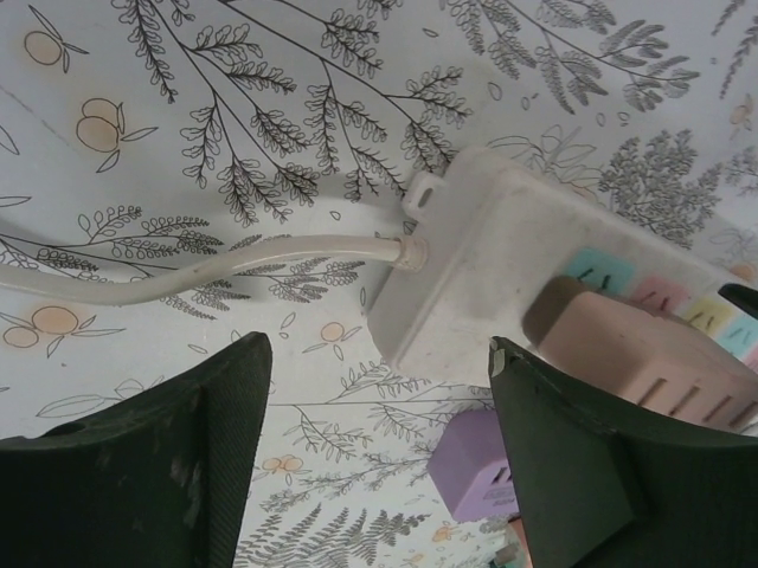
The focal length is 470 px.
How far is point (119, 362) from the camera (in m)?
0.155
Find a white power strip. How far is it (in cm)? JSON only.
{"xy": [503, 230], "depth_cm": 13.9}
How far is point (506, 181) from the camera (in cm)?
13.3
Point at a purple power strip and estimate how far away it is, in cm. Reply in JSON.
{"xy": [469, 472], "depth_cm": 22.0}
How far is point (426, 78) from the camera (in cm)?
13.8
